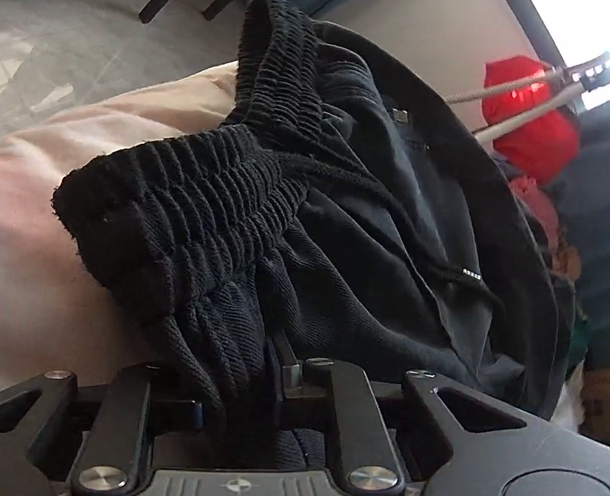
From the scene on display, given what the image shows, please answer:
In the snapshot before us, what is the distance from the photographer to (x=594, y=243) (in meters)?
1.66

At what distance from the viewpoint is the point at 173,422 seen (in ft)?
0.30

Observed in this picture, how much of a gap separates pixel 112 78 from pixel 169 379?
3.708 feet

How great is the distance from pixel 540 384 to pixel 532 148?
1106mm

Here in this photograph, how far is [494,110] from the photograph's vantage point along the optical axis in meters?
1.33

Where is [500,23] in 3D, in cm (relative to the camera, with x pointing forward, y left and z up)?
(155.9, -80.7, 86.9)

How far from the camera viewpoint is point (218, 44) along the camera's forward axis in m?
1.44

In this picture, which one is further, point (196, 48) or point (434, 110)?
point (196, 48)

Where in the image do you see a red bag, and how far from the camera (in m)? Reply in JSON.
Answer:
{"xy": [539, 148], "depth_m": 1.344}

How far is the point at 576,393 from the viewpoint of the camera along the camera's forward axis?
1.47m

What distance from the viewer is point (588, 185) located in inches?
61.67

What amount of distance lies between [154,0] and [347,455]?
138.5cm

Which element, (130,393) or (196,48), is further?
(196,48)

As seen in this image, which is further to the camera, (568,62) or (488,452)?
(568,62)

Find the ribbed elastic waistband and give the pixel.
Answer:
(185,204)

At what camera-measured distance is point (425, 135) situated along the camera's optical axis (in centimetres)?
47.2

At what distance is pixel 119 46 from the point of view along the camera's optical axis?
1.08 meters

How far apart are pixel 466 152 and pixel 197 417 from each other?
465mm

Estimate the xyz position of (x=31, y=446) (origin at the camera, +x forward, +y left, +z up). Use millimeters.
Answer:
(60, 43, -33)
